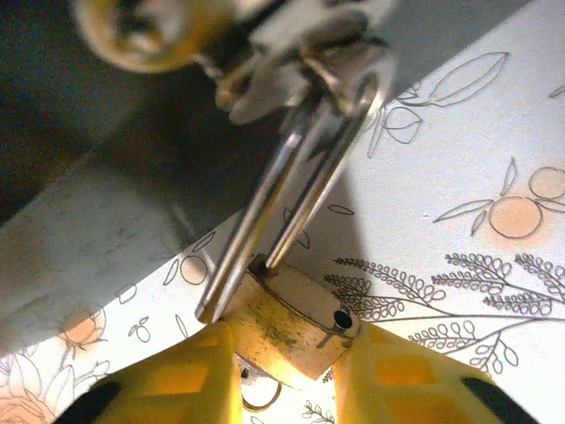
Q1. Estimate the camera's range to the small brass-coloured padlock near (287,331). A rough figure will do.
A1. 0.08 metres

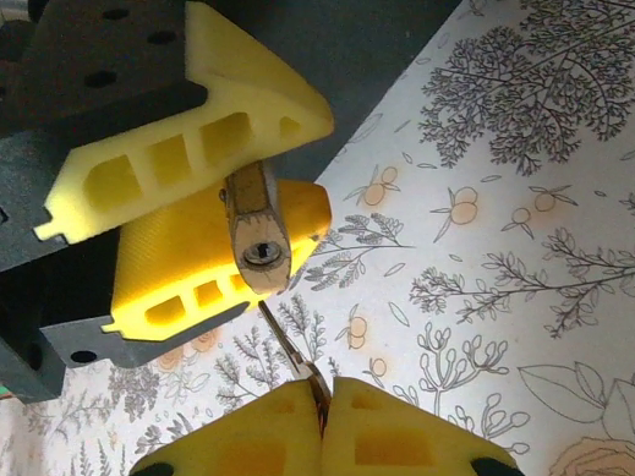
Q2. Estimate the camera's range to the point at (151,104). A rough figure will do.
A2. 0.08 metres

